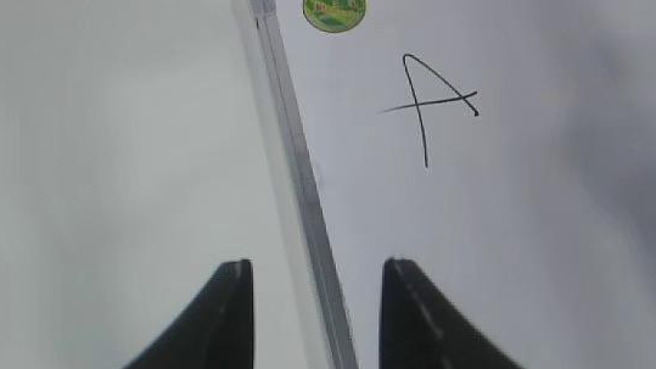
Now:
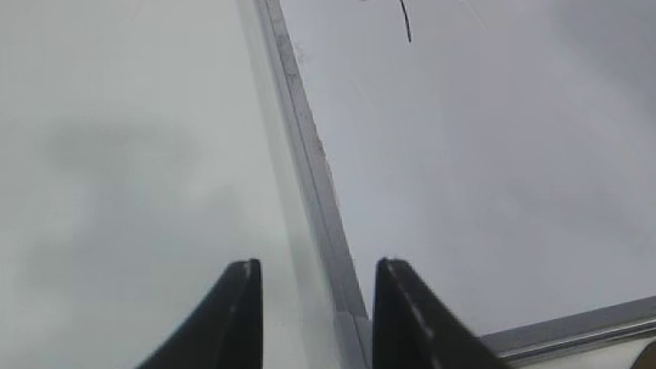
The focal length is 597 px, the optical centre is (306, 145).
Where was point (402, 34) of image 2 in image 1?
[419, 158]
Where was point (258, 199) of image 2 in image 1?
[284, 339]
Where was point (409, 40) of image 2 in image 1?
[425, 165]
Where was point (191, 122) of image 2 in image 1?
[217, 251]
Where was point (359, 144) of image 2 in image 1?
[376, 284]
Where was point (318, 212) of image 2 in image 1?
[339, 358]
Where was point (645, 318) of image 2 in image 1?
out of view
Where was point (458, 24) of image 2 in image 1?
[474, 147]
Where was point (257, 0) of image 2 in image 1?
[276, 105]
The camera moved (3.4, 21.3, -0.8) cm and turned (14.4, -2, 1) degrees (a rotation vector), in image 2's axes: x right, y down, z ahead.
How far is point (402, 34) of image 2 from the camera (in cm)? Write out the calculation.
In image 1: (419, 158)
Lens distortion: small
With the camera's turn undone = (419, 158) rotated by (-14.4, 2, -1) degrees = (447, 311)
Parallax in y = 311 - 34 = 277 px
Pixels from centre = 311 - 145 = 166 px
Depth = (focal length * move down - pixels from centre * move ahead) / parallax = (597 * 21.3 - 166 * (-0.8)) / 277 = (12716.1 - (-132.8)) / 277 = 12848.9 / 277 = 46.4 cm
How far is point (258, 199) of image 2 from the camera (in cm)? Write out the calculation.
In image 1: (284, 339)
Lens distortion: small
With the camera's turn undone = (284, 339) rotated by (-14.4, 2, -1) degrees = (309, 524)
Parallax in y = 524 - 199 = 325 px
Pixels from centre = 524 - 145 = 379 px
Depth = (focal length * move down - pixels from centre * move ahead) / parallax = (597 * 21.3 - 379 * (-0.8)) / 325 = (12716.1 - (-303.2)) / 325 = 13019.3 / 325 = 40.1 cm
